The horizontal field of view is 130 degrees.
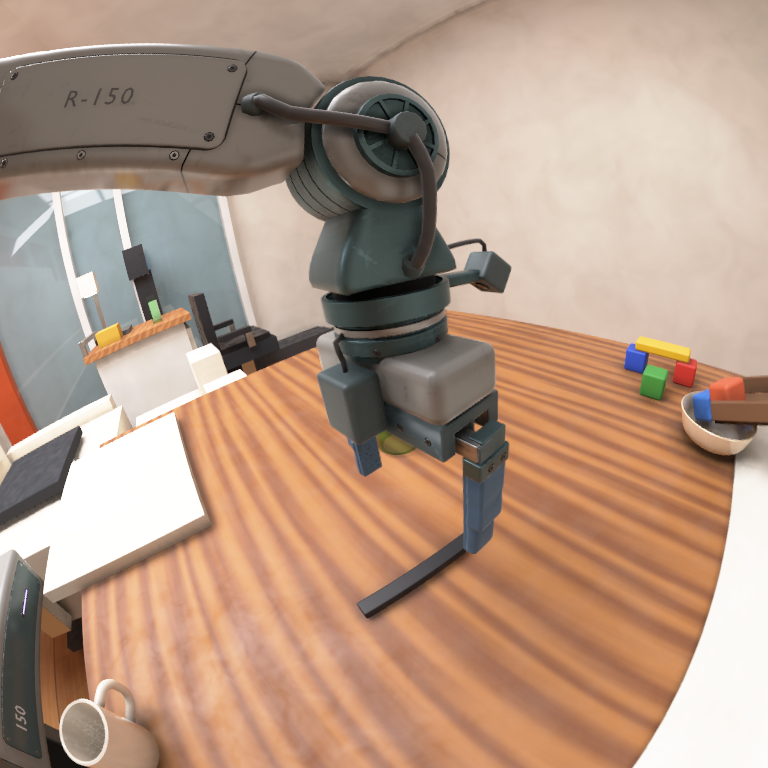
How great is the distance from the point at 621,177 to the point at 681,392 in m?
1.85

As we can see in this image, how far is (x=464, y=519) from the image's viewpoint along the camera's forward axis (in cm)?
18.7

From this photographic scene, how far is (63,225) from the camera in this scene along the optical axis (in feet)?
5.29

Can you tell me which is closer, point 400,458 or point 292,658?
point 292,658

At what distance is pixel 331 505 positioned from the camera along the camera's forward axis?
17.26 inches

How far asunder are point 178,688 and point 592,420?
2.240ft

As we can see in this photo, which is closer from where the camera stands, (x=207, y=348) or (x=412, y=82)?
(x=207, y=348)

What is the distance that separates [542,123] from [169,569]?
2798 millimetres

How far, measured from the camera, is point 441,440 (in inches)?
6.01

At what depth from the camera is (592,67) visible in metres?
1.16

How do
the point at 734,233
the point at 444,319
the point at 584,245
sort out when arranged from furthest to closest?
the point at 584,245 > the point at 734,233 > the point at 444,319

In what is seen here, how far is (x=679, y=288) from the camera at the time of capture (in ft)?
4.81

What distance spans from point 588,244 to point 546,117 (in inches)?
37.48

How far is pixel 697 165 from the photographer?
1.03m

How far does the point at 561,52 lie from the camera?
4.033 feet

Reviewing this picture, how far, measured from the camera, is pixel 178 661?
227 mm

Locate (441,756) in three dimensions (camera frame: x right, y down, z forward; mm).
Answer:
(45, 290, 144)

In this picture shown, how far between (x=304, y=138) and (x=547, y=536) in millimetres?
414

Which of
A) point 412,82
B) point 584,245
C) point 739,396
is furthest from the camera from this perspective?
point 412,82

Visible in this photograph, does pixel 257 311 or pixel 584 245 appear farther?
pixel 257 311

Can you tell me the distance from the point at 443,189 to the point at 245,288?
1983mm

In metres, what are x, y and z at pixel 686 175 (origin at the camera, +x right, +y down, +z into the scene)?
(1.749, -1.205, 1.117)

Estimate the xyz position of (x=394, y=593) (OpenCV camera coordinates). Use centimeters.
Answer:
(1.0, 20.9, 29.3)
